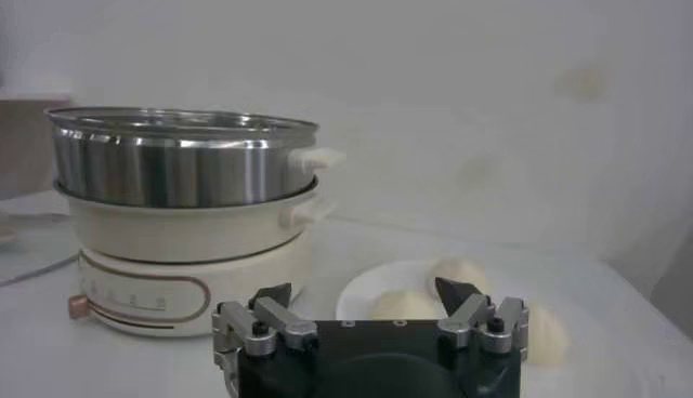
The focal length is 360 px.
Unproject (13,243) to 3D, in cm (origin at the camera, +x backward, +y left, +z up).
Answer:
(-54.7, 52.0, -5.9)

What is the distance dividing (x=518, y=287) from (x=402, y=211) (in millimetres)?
271

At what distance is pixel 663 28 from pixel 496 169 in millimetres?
324

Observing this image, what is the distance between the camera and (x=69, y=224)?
24.97 inches

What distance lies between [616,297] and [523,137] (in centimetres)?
30.1

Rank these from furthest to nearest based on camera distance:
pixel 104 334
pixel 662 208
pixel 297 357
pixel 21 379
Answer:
pixel 662 208 → pixel 104 334 → pixel 21 379 → pixel 297 357

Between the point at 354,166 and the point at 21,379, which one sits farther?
the point at 354,166

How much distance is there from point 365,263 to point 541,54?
46.9 centimetres

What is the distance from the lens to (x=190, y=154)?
1.015 ft

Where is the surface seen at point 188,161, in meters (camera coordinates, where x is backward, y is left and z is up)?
(-0.311, 0.140, 0.039)

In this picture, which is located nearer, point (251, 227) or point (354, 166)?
point (251, 227)

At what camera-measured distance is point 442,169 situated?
2.292 feet

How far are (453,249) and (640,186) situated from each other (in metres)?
0.341

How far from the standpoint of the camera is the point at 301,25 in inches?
28.30

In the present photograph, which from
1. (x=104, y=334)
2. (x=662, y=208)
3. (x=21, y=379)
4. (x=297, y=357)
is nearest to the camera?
(x=297, y=357)

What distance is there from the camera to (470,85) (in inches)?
25.56

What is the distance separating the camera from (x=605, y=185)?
0.634m

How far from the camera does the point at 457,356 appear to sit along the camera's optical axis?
0.144 metres

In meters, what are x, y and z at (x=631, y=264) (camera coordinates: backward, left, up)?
(-0.659, -0.528, -0.110)

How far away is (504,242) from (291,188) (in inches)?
19.50

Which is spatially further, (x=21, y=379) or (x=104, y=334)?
(x=104, y=334)

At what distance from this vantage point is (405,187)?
2.380 feet

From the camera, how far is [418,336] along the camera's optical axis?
0.154 m
